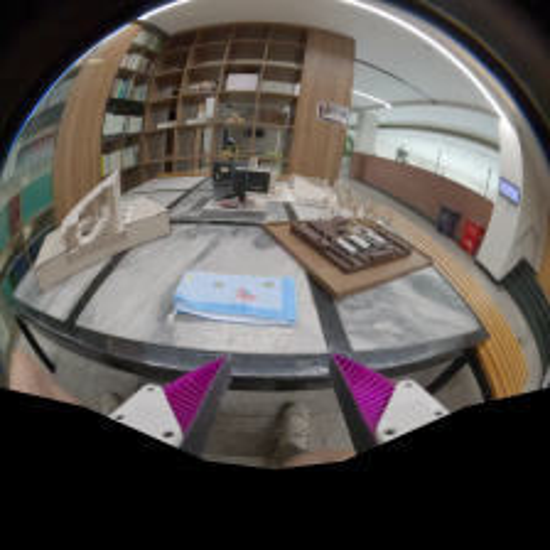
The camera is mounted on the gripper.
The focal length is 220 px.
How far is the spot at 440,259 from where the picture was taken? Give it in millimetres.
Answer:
The camera is 985 mm from the spot at 440,259.
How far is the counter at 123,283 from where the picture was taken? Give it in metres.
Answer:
Depth: 0.440 m.
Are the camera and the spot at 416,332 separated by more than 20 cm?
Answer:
yes
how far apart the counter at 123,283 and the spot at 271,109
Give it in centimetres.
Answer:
They're about 376.3 cm apart.
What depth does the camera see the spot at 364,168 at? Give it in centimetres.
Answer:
584.5 cm from the camera.
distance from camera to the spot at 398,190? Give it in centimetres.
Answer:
Depth: 457.9 cm.
